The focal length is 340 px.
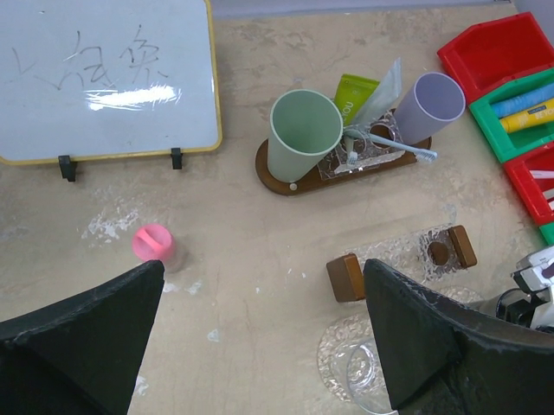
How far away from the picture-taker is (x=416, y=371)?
91mm

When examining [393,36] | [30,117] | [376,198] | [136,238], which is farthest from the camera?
[393,36]

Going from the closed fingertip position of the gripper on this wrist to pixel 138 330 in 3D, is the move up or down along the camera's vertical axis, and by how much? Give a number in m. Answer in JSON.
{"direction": "down", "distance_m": 0.018}

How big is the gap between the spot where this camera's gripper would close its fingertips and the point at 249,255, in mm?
350

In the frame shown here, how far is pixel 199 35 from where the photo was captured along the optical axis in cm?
45.3

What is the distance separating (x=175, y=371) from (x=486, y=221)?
546 mm

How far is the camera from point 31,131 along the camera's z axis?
0.440 metres

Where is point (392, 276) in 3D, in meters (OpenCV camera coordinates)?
(0.039, 0.023, 0.117)

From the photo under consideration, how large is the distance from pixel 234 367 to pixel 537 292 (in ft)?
1.171

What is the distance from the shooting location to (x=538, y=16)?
0.722 metres

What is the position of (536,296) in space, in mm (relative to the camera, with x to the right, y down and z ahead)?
(239, 80, 311)

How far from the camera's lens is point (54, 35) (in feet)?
1.364

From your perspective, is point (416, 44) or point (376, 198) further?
point (416, 44)

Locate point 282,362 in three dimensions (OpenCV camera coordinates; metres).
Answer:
(0.002, 0.210, 0.462)

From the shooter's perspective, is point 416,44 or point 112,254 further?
point 416,44

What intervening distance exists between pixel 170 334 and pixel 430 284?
15.52 inches

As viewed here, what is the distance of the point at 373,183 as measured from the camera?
56.0cm

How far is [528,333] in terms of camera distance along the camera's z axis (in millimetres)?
67

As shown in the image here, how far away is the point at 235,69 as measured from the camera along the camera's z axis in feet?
1.890

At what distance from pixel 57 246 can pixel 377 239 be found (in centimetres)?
46.5

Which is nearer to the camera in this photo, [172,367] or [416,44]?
[172,367]

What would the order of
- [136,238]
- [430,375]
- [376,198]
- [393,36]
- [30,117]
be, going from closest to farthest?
[430,375], [136,238], [30,117], [376,198], [393,36]

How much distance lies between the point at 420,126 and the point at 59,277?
1.779ft

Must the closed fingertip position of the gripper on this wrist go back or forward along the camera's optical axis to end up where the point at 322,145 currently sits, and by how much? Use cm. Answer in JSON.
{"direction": "forward", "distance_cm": 29.3}

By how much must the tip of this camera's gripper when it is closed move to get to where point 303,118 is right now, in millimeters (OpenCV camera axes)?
(37, -146, 299)

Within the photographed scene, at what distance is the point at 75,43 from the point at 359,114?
14.85 inches

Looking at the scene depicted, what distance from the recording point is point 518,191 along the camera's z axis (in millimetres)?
578
